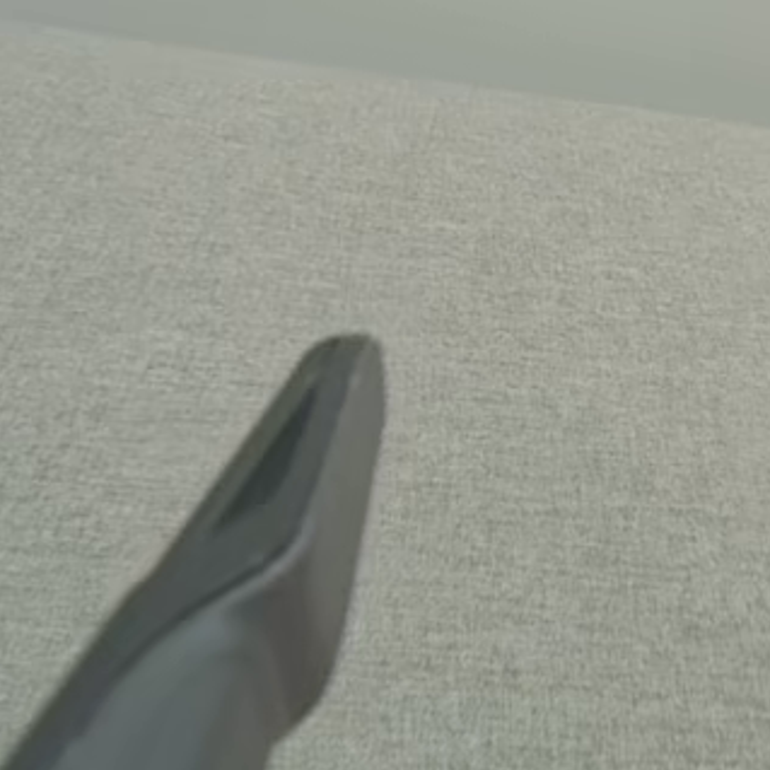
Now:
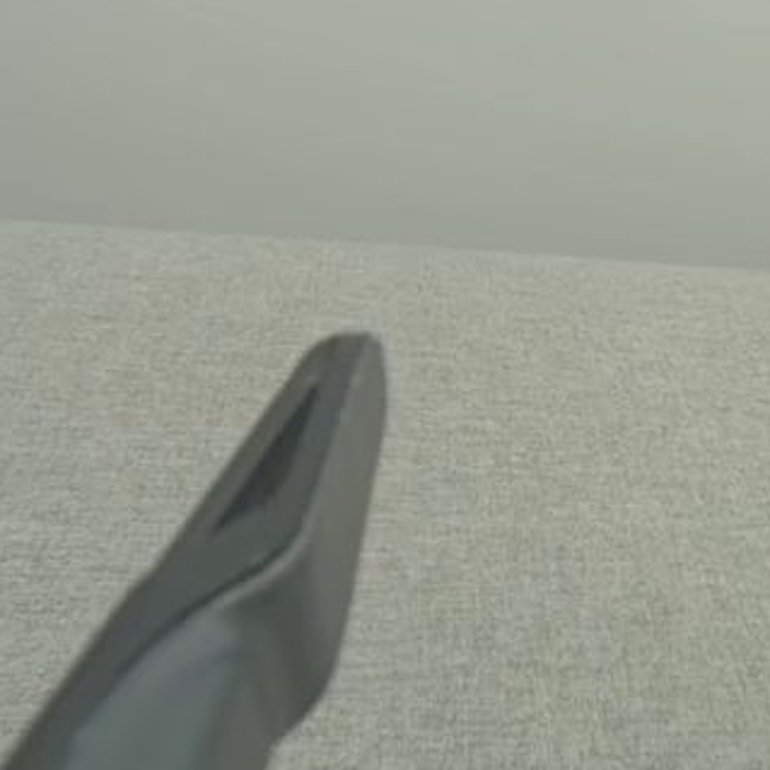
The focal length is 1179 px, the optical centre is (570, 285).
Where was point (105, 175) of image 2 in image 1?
[202, 8]
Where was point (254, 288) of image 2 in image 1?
[382, 120]
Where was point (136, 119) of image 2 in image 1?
out of view
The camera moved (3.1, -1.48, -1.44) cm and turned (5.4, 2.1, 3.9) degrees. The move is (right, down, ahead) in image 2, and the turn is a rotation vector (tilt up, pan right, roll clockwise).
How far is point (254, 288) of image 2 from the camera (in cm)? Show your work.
Same point in image 1: (382, 120)
Lens distortion: small
Without the rotation = (382, 120) rotated by (-5.4, -2.1, -3.9) degrees = (332, 246)
Shift in x = 332 − 254 = 78 px
Pixels from centre = 332 − 570 = -238 px
Depth = (focal length × move right − pixels from centre × move ahead) / shift = (1179 × 3.1 − (-238) × (-1.44)) / 78 = (3654.9 − 342.72) / 78 = 3312.18 / 78 = 42.5 cm
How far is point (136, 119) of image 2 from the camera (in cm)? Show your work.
Same point in image 1: out of view, so can't triangulate
Depth ≈ 68.2 cm
